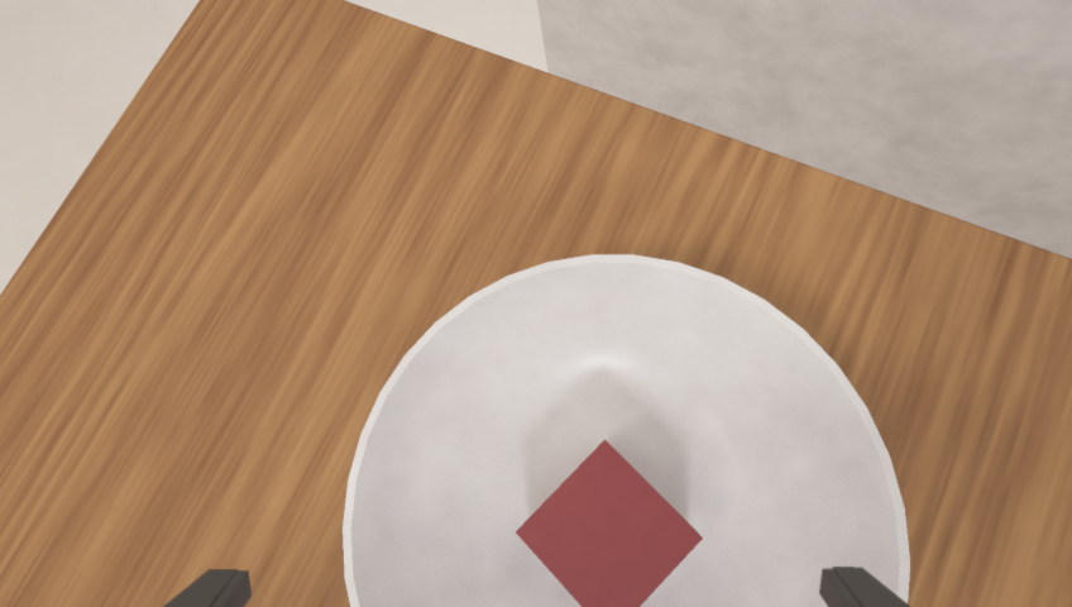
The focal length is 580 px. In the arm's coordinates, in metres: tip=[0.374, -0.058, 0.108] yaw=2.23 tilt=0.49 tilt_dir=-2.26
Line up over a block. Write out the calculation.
Block: pixel (608, 533)
Going straight down, the gripper lands at: (573, 511)
Gap right in the picture ≈ 0.012 m
Gap up in the picture ≈ -0.006 m
Picture right, in the arm's axes = (cos(yaw), sin(yaw)) = (cos(2.23), sin(2.23)) = (-0.612, 0.790)
Picture up, in the arm's axes = (-sin(yaw), cos(yaw)) = (-0.790, -0.612)
Move = gap right · picture right + gap up · picture up = 0.012 · (-0.612, 0.790) + (-0.006) · (-0.790, -0.612) = (-0.003, 0.013) m
Target = tip + move = (0.374, -0.058) + (-0.003, 0.013) = (0.371, -0.045) m
Length of the move = √((-0.003)² + 0.013²) = 0.013 m
Lined up before moving (within 0.02 m)? 0.013 < 0.02, so yes
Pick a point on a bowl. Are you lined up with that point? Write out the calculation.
Bowl: pixel (640, 387)
Going straight down, the gripper lands at: (573, 511)
Gap right in the picture ≈ 0.027 m
Gap up in the picture ≈ 0.046 m
Picture right, in the arm's axes = (cos(yaw), sin(yaw)) = (cos(2.23), sin(2.23)) = (-0.612, 0.790)
Picture up, in the arm's axes = (-sin(yaw), cos(yaw)) = (-0.790, -0.612)
Move = gap right · picture right + gap up · picture up = 0.027 · (-0.612, 0.790) + 0.046 · (-0.790, -0.612) = (-0.053, -0.007) m
Target = tip + move = (0.374, -0.058) + (-0.053, -0.007) = (0.321, -0.065) m
Length of the move = √((-0.053)² + (-0.007)²) = 0.053 m
Lined up (within 0.02 m)? 0.053 ≥ 0.02, so no
